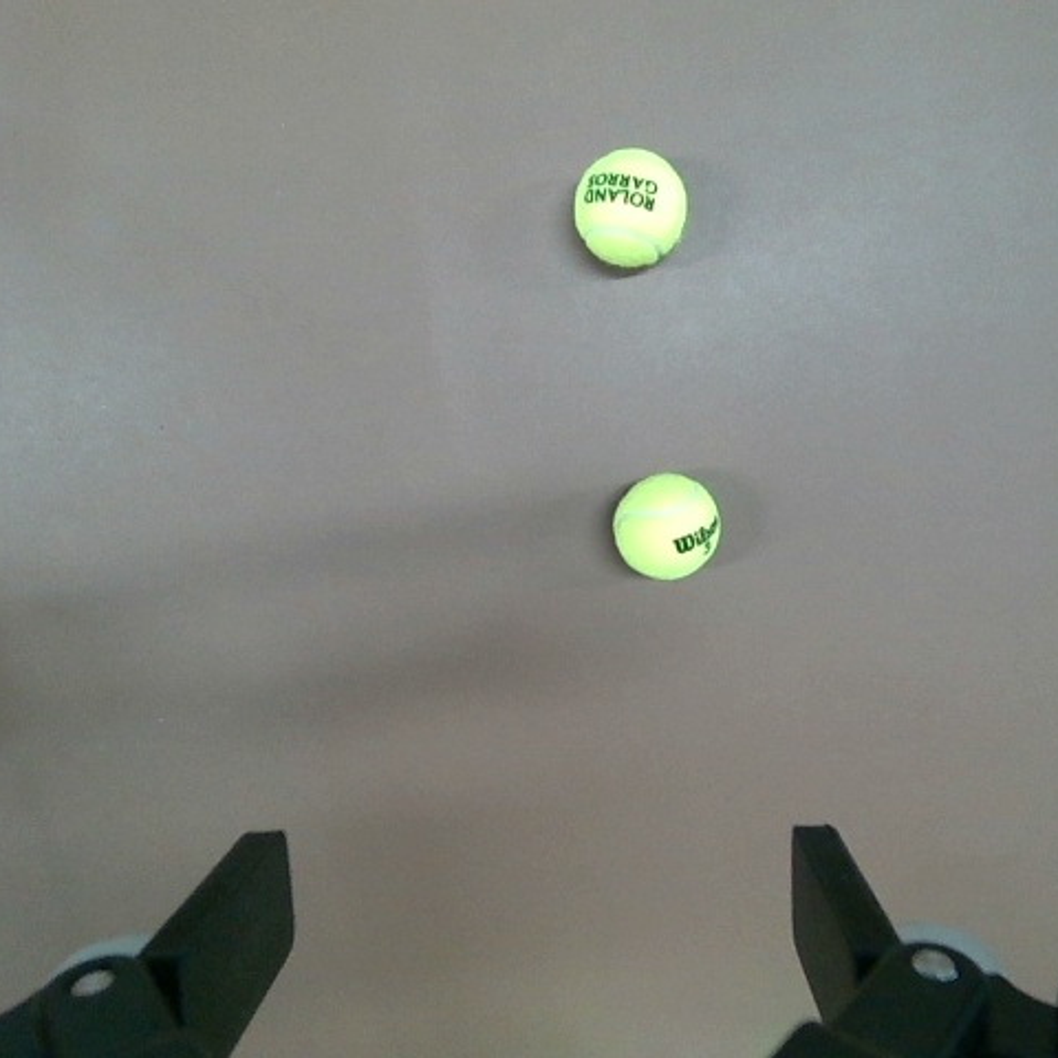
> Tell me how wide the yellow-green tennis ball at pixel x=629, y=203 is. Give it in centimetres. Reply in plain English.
Measured across, the yellow-green tennis ball at pixel x=629, y=203 comes to 6.5 centimetres.
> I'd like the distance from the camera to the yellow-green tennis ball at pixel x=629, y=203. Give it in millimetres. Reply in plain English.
Seen from the camera, the yellow-green tennis ball at pixel x=629, y=203 lies at a depth of 487 millimetres.
